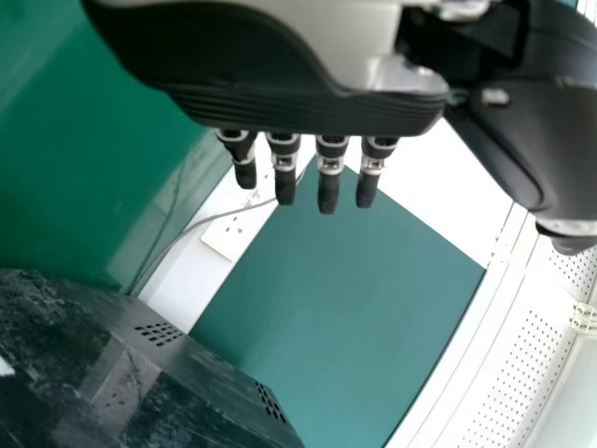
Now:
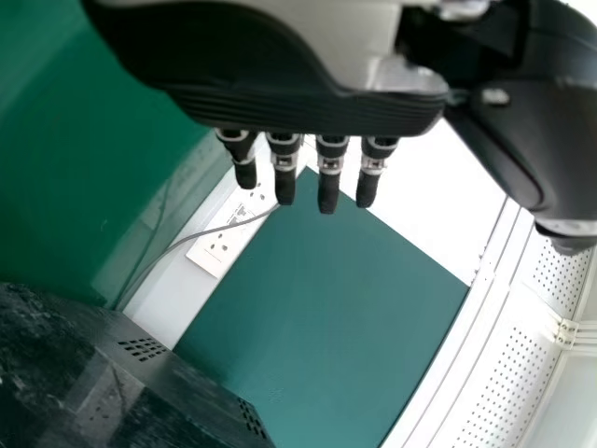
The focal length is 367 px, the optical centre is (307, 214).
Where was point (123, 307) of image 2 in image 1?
[138, 292]
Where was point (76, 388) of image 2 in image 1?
[91, 376]
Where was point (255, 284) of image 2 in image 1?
[270, 266]
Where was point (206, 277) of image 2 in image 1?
[221, 260]
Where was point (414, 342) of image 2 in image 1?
[430, 324]
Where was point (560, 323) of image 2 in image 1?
[575, 306]
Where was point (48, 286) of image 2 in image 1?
[62, 272]
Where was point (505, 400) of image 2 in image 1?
[520, 384]
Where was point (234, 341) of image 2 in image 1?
[250, 324]
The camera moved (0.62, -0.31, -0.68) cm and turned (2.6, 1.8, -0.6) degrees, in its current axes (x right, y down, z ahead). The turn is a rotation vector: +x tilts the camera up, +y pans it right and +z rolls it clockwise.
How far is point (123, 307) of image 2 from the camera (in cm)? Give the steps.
Match in image 1: (138, 292)
Lens distortion: too large to triangulate
Depth ≈ 48.3 cm
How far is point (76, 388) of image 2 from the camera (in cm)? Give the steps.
Match in image 1: (91, 376)
Lens distortion: too large to triangulate
Depth ≈ 15.6 cm
